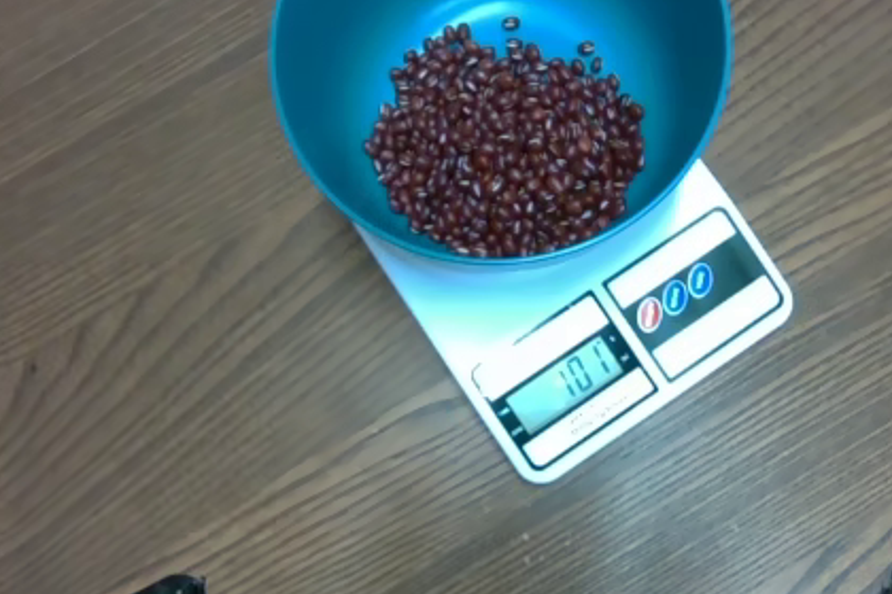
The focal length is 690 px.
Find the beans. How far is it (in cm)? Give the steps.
Position in the image: (504, 136)
Edges: (378, 118), (632, 181)
Size in the image = √((632 − 378)² + (181 − 118)²) = 262 px
Real size ≈ 11.5 cm
Depth = focal length × real size / size in the image = 690 × 11.5 / 262 = 30.3 cm
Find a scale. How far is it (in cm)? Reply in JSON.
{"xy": [750, 287], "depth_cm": 32.0}
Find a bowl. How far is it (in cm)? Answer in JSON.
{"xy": [321, 66], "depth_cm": 27.5}
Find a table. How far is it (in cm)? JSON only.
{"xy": [187, 414], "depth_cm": 33.3}
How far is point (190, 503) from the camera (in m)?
0.327
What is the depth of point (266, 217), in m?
0.346
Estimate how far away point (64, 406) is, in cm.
33.4
